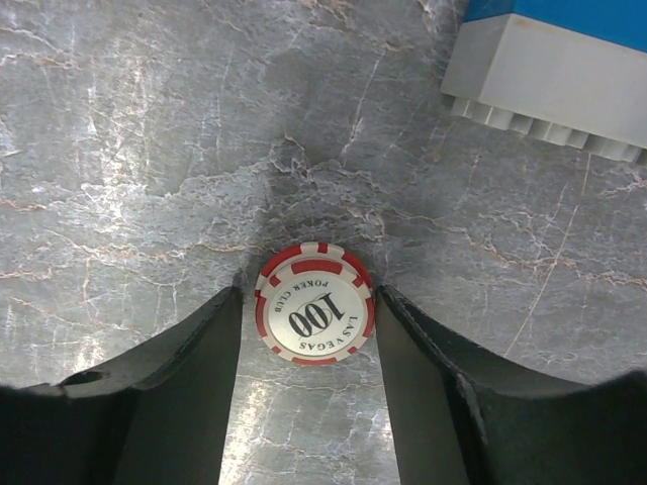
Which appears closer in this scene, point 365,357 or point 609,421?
point 609,421

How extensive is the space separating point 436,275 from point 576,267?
1.97 inches

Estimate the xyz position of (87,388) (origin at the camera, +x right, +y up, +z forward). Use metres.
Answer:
(-0.035, -0.021, 0.063)

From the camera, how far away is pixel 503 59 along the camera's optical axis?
97 millimetres

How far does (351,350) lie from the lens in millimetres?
148

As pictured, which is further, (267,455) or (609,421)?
(267,455)

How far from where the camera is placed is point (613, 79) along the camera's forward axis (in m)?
0.100

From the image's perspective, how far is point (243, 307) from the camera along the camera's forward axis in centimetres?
15.4

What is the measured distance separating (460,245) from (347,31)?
0.253ft

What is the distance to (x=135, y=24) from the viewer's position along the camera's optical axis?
118mm

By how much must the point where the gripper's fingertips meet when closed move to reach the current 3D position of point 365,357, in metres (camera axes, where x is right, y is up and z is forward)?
(0.021, -0.026, 0.016)

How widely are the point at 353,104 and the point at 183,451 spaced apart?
100mm

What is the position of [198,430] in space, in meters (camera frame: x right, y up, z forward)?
(-0.026, -0.040, 0.091)

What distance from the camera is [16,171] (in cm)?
13.2

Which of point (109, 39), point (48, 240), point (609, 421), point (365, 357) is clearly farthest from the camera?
point (365, 357)

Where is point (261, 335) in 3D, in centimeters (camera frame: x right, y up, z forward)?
(-2.1, -3.1, 14.6)

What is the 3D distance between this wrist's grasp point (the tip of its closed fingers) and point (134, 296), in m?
0.061

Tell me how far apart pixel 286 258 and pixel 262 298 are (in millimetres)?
15

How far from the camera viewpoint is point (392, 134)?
0.439ft

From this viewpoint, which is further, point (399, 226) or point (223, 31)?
point (399, 226)

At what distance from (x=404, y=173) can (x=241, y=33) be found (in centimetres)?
6.3

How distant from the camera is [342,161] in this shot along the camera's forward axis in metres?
0.136

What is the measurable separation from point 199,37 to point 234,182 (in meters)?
0.042

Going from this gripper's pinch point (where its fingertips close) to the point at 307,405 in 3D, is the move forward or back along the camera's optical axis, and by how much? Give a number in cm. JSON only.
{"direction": "forward", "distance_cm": 2.5}

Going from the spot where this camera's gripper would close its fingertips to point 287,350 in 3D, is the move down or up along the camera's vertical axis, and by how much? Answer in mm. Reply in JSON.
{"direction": "down", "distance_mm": 18}

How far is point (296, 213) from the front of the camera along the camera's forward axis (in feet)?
0.466

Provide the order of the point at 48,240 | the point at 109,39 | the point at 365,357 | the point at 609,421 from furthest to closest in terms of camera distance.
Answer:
1. the point at 365,357
2. the point at 48,240
3. the point at 109,39
4. the point at 609,421
